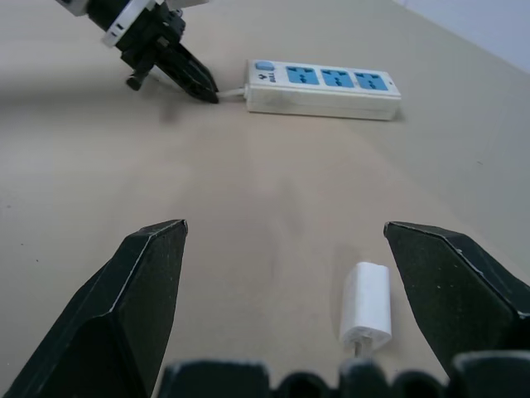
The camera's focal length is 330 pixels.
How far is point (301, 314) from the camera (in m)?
0.217
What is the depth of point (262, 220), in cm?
26.1
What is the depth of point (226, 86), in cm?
36.7
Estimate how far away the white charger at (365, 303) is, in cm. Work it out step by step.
Actual size ≈ 5.8 cm
Endpoints: (365, 262), (365, 356)
Size in pixels = 356 - 262 = 94 px
Distance from the camera = focal length * actual size / size in pixels = 330 * 5.8 / 94 = 20.4 cm
